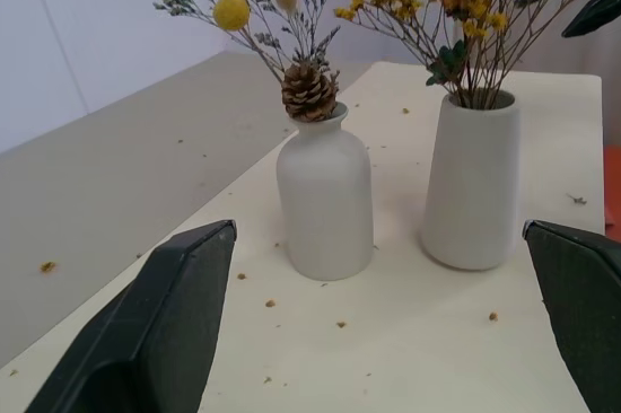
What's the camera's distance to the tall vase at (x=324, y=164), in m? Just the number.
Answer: 0.33
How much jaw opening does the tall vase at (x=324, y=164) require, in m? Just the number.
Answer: 0.07
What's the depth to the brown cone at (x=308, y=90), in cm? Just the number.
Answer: 30
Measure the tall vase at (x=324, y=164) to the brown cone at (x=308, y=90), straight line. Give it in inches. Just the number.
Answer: 2
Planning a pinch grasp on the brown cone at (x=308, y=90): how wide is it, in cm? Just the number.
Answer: 4
